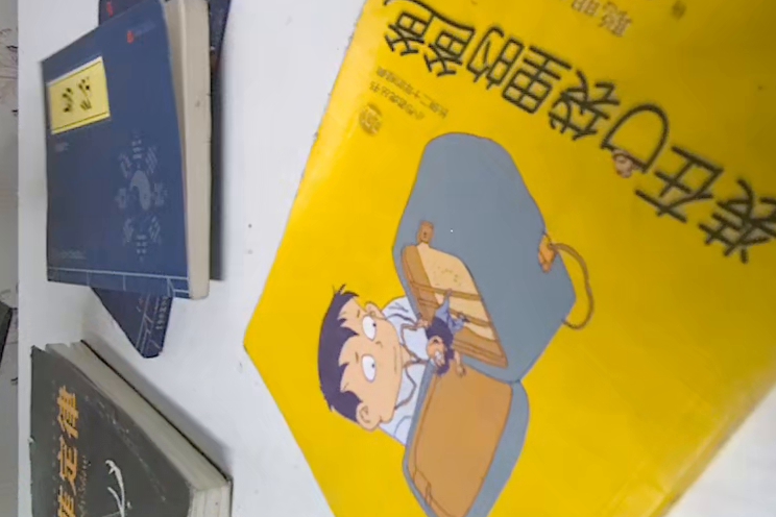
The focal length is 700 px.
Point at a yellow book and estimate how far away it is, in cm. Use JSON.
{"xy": [672, 81], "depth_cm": 15.2}
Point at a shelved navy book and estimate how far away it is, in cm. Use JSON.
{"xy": [129, 77], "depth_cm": 35.4}
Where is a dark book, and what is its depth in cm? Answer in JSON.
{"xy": [129, 494], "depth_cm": 35.7}
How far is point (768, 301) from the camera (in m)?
0.14
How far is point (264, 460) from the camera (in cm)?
29.6
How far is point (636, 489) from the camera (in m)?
0.16
